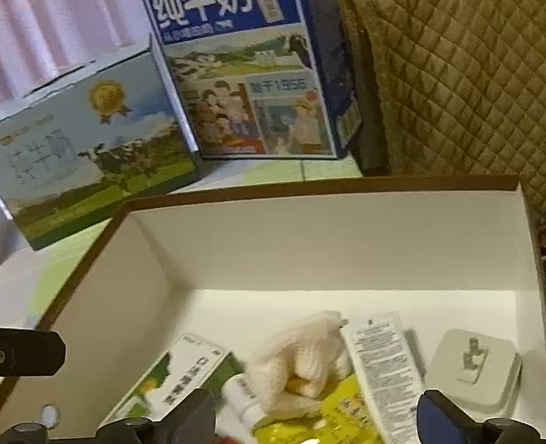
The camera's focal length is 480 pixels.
Input: Check the photo: how much farther is the surface at <97, 105> than the surface at <156, 257>? I need it in inches. A rough figure will do. Use a full sentence.
Output: The additional distance from the camera to the surface at <97, 105>, beyond the surface at <156, 257>, is 4 inches.
Input: What is the distance between the surface at <263, 12> and the surface at <156, 257>, measured point to point? I need it in inches. A rough figure will do. Use a full sentence.
Output: A string stretched from the surface at <263, 12> to the surface at <156, 257> would measure 12 inches.
Input: Which one's nearer, the surface at <37, 104> or the surface at <284, 400>? Use a full sentence.
Output: The surface at <37, 104> and the surface at <284, 400> differ in depth, and the closer of them is the surface at <284, 400>.
